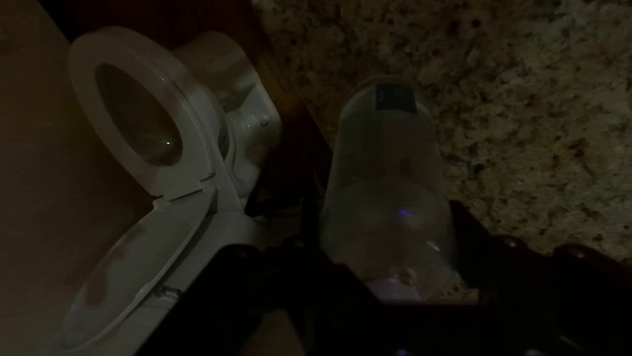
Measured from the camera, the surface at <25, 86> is 125.7 centimeters away.
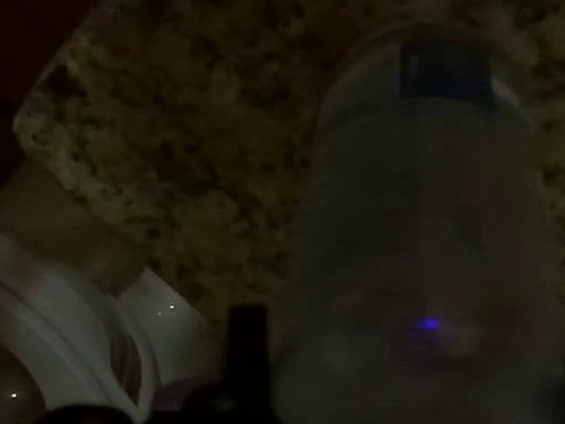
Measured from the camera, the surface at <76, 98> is 28.6 centimeters away.
